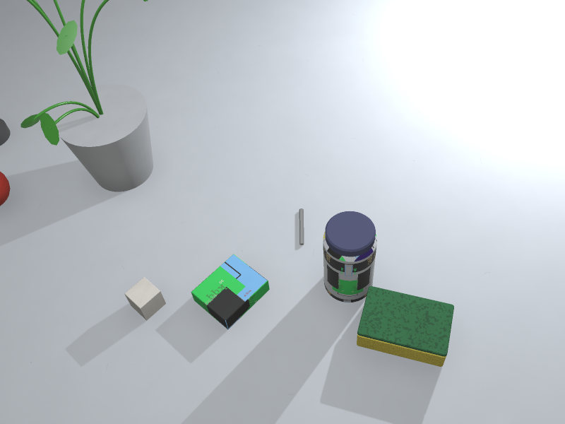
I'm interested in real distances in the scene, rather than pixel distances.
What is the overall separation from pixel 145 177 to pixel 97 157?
0.361ft

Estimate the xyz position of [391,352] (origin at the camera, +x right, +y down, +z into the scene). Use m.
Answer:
(0.141, 0.182, 0.746)

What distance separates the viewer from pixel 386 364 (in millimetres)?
743

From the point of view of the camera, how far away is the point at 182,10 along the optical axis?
127.9 cm

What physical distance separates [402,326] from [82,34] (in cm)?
57.8

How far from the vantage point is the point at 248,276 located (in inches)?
31.84

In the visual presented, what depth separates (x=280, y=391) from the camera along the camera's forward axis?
0.731 meters

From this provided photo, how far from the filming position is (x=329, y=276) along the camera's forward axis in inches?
30.23

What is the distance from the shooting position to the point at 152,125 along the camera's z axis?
1.053m

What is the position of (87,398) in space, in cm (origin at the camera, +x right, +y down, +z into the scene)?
(-25.1, 24.0, 74.3)

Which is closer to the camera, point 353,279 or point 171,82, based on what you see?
point 353,279

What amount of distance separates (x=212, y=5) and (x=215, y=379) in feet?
2.842

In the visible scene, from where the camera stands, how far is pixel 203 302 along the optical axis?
789 millimetres

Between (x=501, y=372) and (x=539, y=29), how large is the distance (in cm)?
74.5

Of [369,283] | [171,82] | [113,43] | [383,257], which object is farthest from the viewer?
[113,43]

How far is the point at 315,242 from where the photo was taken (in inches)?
34.21

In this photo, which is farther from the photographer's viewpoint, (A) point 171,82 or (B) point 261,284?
(A) point 171,82

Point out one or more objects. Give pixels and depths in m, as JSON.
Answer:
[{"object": "jar", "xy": [349, 256], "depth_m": 0.710}, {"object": "block", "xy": [145, 298], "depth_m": 0.787}]
